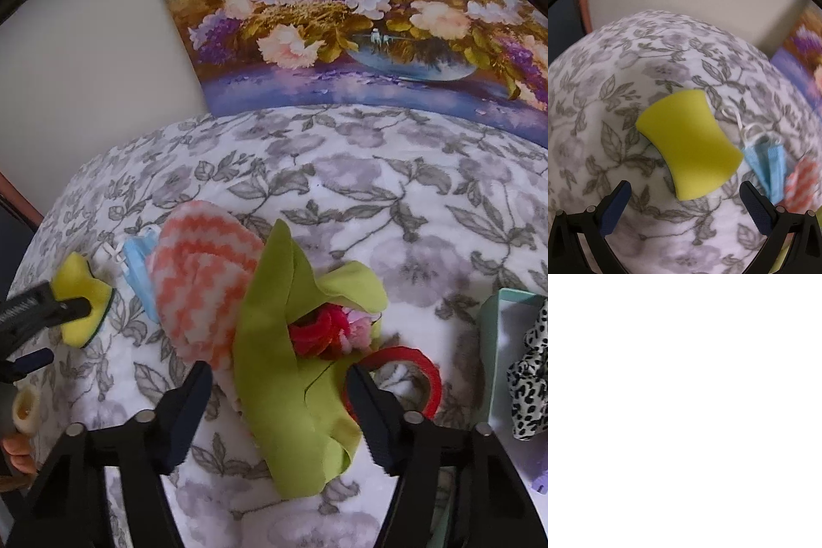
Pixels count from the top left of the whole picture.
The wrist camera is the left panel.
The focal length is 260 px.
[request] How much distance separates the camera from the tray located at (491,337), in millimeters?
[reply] 106 mm.
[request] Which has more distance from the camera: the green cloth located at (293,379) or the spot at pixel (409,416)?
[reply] The green cloth located at (293,379).
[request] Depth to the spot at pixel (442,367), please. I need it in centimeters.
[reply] 12.8 cm.
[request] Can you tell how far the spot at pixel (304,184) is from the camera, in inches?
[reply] 8.8 in.
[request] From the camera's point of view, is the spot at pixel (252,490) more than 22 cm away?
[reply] Nope.
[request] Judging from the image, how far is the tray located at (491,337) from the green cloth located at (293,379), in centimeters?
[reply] 12.1 cm.
